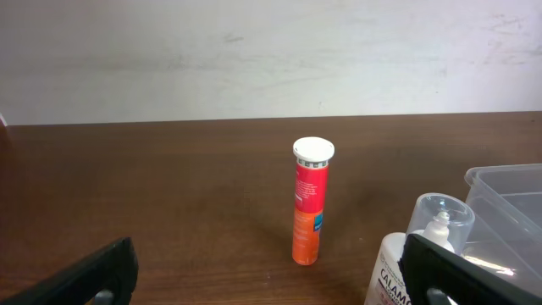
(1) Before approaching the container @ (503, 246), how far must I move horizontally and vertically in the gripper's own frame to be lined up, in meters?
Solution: Move 0.204 m right and 0.107 m down.
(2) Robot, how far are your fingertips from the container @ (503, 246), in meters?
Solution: Estimated at 0.255 m.
